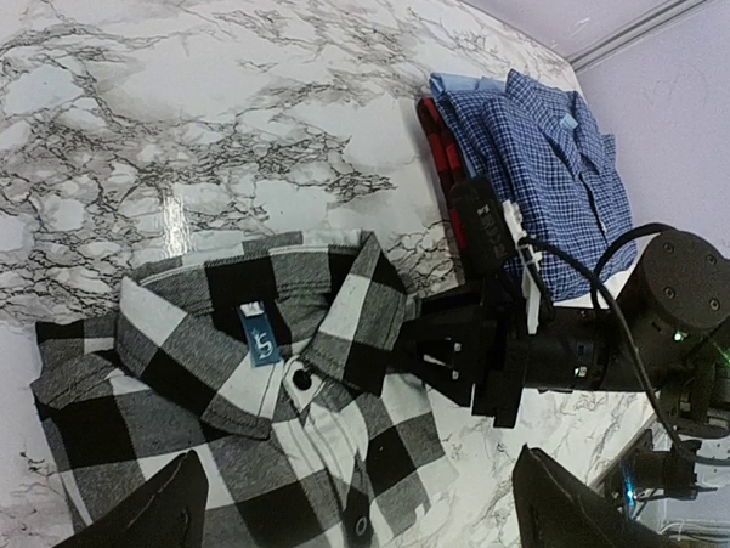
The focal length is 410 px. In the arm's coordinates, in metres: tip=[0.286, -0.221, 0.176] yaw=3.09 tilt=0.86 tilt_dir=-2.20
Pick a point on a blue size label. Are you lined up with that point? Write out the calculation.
Blue size label: at (258, 329)
Where the gripper would land if it went straight down: (232, 423)
Offset right in the image ≈ 0.014 m
Offset up in the image ≈ 0.050 m
Image right, in the arm's axes = (cos(yaw), sin(yaw)) = (cos(3.09), sin(3.09)) = (-0.999, 0.052)
Image up, in the arm's axes = (-sin(yaw), cos(yaw)) = (-0.052, -0.999)
Move = offset right × image right + offset up × image up = 0.014 × (-0.999, 0.052) + 0.050 × (-0.052, -0.999) = (-0.017, -0.049) m
Target = tip + move = (0.286, -0.221) + (-0.017, -0.049) = (0.269, -0.270) m
Length of the move = √((-0.017)² + (-0.049)²) = 0.052 m
Lined up (within 0.02 m)? 0.052 ≥ 0.02, so no
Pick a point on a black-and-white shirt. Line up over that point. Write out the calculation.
Black-and-white shirt: at (315, 442)
Where the gripper would land if it went straight down: (232, 423)
Offset right in the image ≈ 0.048 m
Offset up in the image ≈ -0.014 m
Image right, in the arm's axes = (cos(yaw), sin(yaw)) = (cos(3.09), sin(3.09)) = (-0.999, 0.052)
Image up, in the arm's axes = (-sin(yaw), cos(yaw)) = (-0.052, -0.999)
Move = offset right × image right + offset up × image up = 0.048 × (-0.999, 0.052) + (-0.014) × (-0.052, -0.999) = (-0.047, 0.016) m
Target = tip + move = (0.286, -0.221) + (-0.047, 0.016) = (0.239, -0.205) m
Length of the move = √((-0.047)² + 0.016²) = 0.050 m
Lined up before moving (within 0.02 m)? 0.050 ≥ 0.02, so no
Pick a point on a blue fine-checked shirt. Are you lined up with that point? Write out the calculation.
Blue fine-checked shirt: at (531, 136)
Where the gripper would land if it went straight down: (232, 423)
Offset right in the image ≈ 0.224 m
Offset up in the image ≈ 0.215 m
Image right, in the arm's axes = (cos(yaw), sin(yaw)) = (cos(3.09), sin(3.09)) = (-0.999, 0.052)
Image up, in the arm's axes = (-sin(yaw), cos(yaw)) = (-0.052, -0.999)
Move = offset right × image right + offset up × image up = 0.224 × (-0.999, 0.052) + 0.215 × (-0.052, -0.999) = (-0.235, -0.203) m
Target = tip + move = (0.286, -0.221) + (-0.235, -0.203) = (0.051, -0.424) m
Length of the move = √((-0.235)² + (-0.203)²) = 0.311 m
Lined up (within 0.02 m)? 0.311 ≥ 0.02, so no
